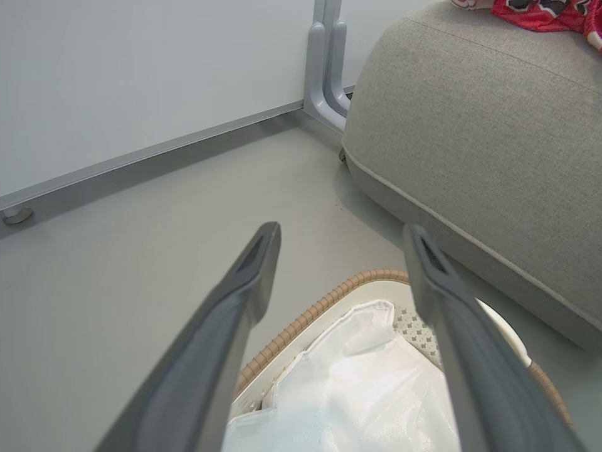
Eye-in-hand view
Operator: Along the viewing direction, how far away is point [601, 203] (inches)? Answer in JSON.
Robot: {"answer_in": 10.0}
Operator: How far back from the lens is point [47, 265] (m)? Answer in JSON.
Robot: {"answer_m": 0.410}
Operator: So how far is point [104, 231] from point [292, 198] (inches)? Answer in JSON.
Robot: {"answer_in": 11.1}
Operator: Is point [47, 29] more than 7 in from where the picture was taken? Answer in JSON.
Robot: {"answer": true}
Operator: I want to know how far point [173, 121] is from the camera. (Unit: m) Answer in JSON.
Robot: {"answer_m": 0.491}
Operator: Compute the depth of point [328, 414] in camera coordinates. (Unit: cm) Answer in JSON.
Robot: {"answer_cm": 29.2}
